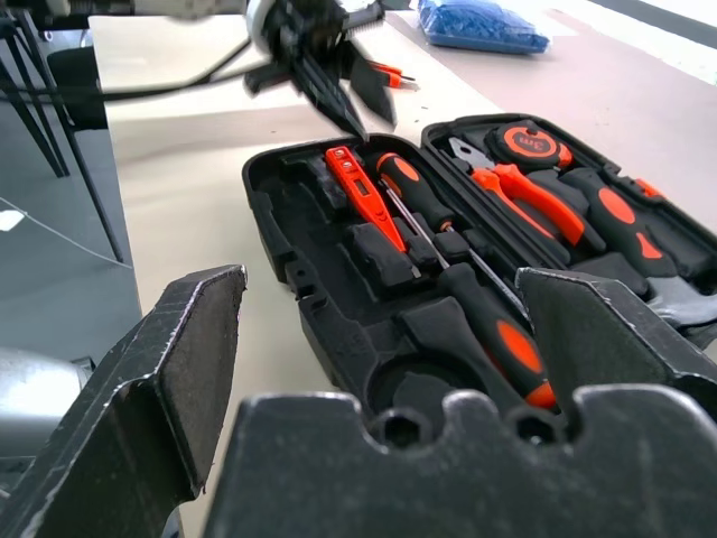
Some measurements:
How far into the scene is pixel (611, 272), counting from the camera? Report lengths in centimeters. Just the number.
27.8
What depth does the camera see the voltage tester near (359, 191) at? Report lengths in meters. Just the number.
0.310
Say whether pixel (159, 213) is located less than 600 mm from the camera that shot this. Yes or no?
yes
